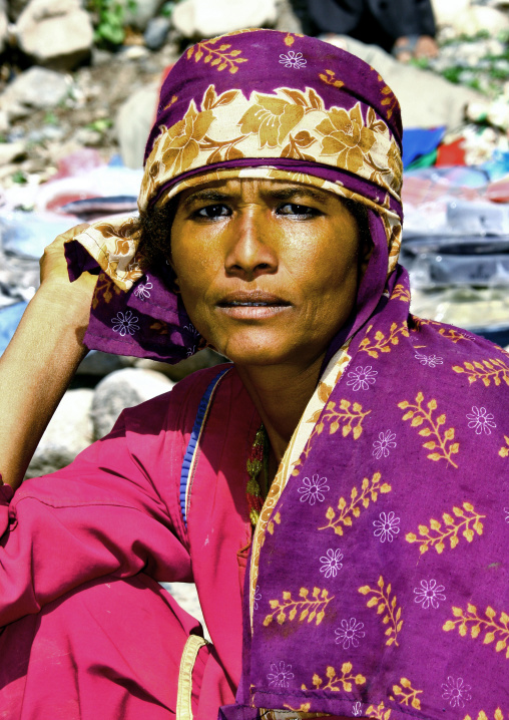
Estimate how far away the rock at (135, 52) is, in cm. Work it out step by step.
Endpoints: (117, 56), (149, 54)
True size ≈ 37.6 cm
Size in pixels = sqrt((149 - 117)^2 + (56 - 54)^2) = 32 px
Focal length ≈ 770 px
Distance = focal length * true size / size in pixels = 770 * 37.6 / 32 = 904.8 cm
